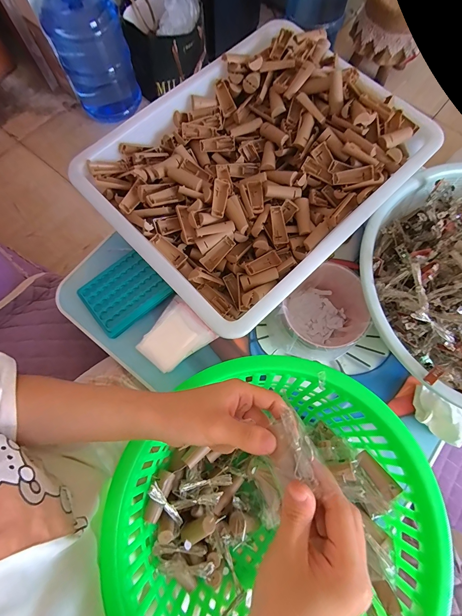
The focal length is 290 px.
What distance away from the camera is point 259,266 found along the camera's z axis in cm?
38.7

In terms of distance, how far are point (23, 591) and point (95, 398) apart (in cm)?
13.2

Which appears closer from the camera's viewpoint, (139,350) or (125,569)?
(125,569)

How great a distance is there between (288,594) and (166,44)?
154.1 centimetres

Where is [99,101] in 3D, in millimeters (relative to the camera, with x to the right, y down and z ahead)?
(-568, -889, 1267)

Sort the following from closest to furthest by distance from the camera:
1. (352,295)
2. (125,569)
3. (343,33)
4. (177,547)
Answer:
(125,569), (177,547), (352,295), (343,33)

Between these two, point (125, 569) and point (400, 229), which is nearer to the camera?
point (125, 569)

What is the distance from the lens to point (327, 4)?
1.25m

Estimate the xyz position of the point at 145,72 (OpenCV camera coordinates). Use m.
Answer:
(-0.362, -1.001, 1.251)

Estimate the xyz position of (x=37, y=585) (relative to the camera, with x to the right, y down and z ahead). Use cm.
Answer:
(-13.9, 19.9, 21.1)

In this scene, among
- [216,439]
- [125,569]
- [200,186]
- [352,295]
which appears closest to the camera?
[216,439]

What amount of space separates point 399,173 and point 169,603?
57.8 centimetres

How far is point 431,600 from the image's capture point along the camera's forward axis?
27.0 centimetres

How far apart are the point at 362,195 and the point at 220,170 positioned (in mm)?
196

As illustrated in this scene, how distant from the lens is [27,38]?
117.9 centimetres

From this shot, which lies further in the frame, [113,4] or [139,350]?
[113,4]

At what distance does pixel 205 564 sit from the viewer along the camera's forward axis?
12.57 inches

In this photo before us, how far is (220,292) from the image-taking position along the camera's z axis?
39.6cm

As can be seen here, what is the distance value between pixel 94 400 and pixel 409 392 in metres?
0.42

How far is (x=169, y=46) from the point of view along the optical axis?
1.13 metres

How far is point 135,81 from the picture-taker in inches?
51.04

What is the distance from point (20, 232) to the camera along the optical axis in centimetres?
110.4

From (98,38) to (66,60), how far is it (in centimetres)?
19.1
